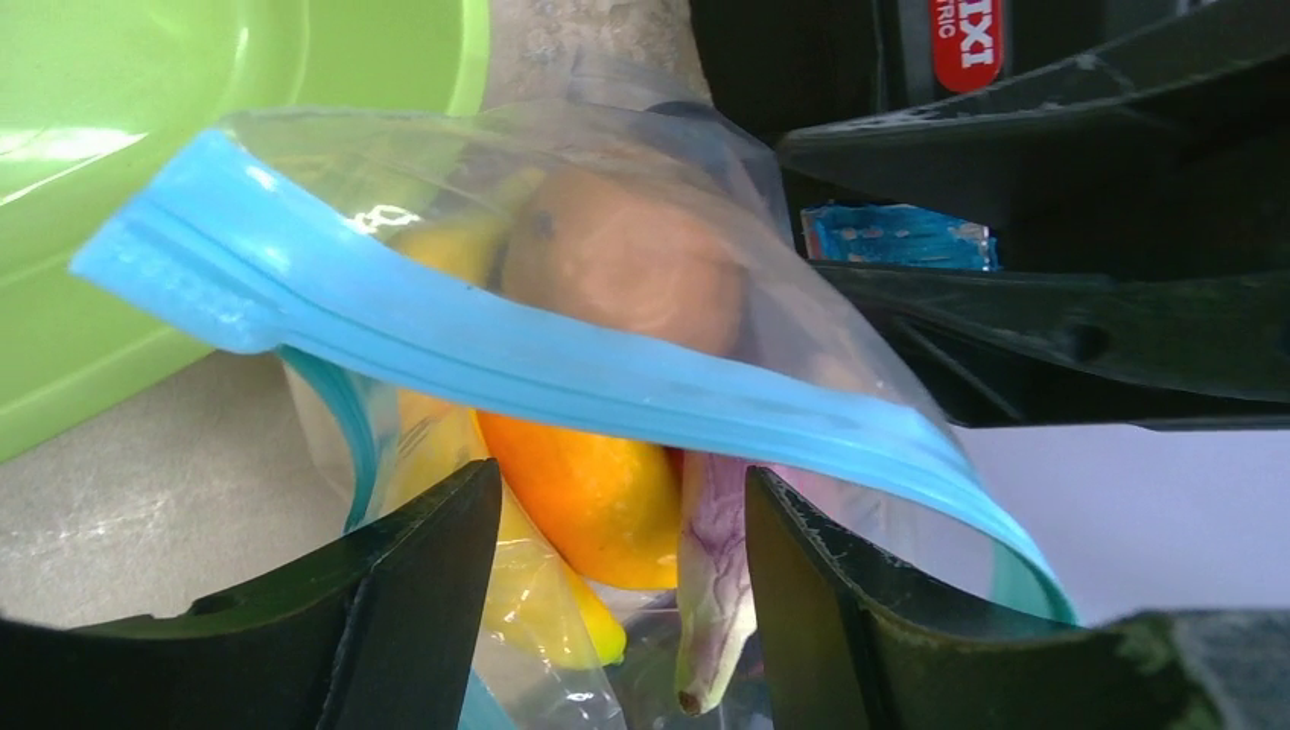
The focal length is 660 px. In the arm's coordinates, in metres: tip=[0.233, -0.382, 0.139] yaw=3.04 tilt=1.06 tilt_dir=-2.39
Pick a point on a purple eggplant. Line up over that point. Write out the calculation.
Purple eggplant: pixel (708, 592)
Where the gripper would land: (352, 406)
Error right in the image ≈ 0.024 m
Error up in the image ≈ -0.034 m
Image right, in the arm's axes = (cos(yaw), sin(yaw)) = (cos(3.04), sin(3.04)) = (-0.995, 0.101)
Image up, in the arm's axes = (-sin(yaw), cos(yaw)) = (-0.101, -0.995)
Move = error right · image right + error up · image up = 0.024 · (-0.995, 0.101) + (-0.034) · (-0.101, -0.995) = (-0.020, 0.036) m
Target = tip + move = (0.233, -0.382) + (-0.020, 0.036) = (0.213, -0.346) m
Length of the move = √((-0.020)² + 0.036²) = 0.041 m
Lined up already (within 0.02 m)? 0.041 ≥ 0.02, so no
